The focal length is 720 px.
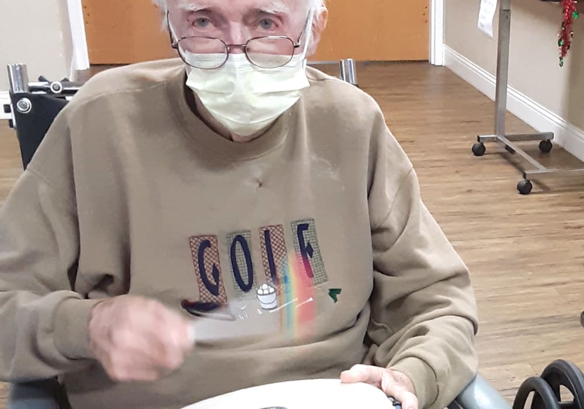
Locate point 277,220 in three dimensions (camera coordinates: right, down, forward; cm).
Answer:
(-2, 2, 97)

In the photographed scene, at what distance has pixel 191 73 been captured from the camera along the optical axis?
3.11 ft

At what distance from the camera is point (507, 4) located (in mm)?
3051

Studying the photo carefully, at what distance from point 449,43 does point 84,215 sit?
13.3ft

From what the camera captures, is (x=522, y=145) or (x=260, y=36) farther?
(x=522, y=145)

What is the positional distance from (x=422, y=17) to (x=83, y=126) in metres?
4.13

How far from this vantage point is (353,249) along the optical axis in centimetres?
101

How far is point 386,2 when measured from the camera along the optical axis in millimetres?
4676

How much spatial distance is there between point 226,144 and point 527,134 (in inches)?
104

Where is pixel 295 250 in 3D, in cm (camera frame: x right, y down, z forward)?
(0, 6, 98)

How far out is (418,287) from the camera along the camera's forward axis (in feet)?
3.32

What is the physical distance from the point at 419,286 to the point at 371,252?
0.27ft

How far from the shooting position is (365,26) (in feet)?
15.6

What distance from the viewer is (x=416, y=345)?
94cm

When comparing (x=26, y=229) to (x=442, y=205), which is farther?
(x=442, y=205)

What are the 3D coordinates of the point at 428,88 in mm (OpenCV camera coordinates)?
(811, -686, 4250)

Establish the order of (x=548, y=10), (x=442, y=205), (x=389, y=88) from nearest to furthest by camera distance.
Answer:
(x=442, y=205) < (x=548, y=10) < (x=389, y=88)

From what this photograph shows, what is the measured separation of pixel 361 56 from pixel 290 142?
398 centimetres

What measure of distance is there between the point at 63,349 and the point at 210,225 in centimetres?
24

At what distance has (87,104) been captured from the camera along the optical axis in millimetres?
947

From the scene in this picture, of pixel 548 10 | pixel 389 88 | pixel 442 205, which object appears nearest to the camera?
pixel 442 205

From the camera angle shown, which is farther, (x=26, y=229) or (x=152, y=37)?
(x=152, y=37)

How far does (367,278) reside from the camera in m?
1.03
